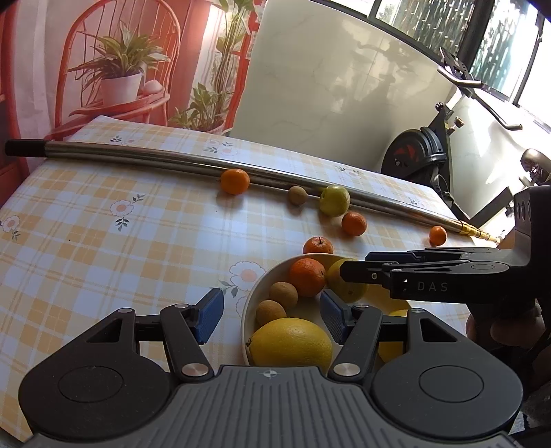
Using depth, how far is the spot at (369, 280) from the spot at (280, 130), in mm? 1374 millimetres
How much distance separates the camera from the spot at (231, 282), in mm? 253 millimetres
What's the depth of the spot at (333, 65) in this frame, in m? 1.171 metres
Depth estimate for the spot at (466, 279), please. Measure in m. 0.132 metres
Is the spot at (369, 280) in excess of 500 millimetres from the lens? No
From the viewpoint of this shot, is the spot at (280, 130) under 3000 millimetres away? Yes
